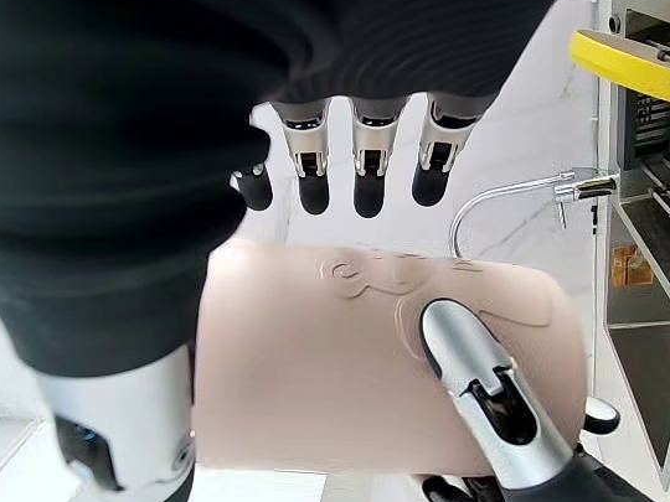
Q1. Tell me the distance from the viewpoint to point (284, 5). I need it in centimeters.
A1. 5.4 centimeters, roughly.

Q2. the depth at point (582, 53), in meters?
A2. Somewhere near 0.502 meters.

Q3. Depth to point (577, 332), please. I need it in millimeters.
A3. 144 millimeters or so.

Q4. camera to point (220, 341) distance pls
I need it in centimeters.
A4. Roughly 13.4 centimeters from the viewpoint.

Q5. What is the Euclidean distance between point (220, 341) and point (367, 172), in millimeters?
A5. approx 92 millimeters

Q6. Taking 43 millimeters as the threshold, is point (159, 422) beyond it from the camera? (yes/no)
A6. Yes

